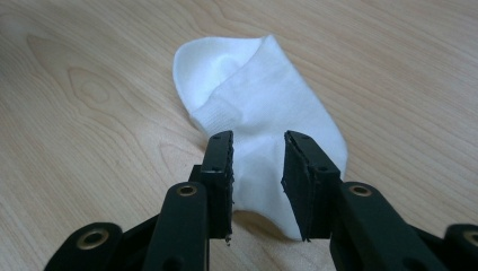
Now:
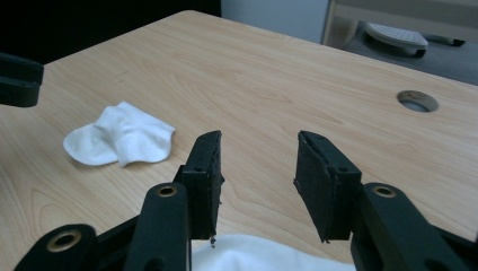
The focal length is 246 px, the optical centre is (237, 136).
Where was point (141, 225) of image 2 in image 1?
on the gripper
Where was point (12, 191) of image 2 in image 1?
out of view
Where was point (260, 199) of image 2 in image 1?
[249, 19]
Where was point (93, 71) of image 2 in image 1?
out of view
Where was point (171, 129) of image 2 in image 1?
out of view
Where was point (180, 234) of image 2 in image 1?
on the gripper
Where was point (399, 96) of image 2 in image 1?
out of view
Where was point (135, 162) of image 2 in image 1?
out of view
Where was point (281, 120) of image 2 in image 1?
out of view
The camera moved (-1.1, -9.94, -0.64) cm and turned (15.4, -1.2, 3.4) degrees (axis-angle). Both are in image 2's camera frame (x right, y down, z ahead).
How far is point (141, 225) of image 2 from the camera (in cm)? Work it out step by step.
Match in image 1: it moves with the camera, so can't triangulate
Depth by eye ≈ 5.7 cm
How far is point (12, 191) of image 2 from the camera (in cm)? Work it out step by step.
Match in image 1: out of view, so can't triangulate
Depth by eye ≈ 24.6 cm
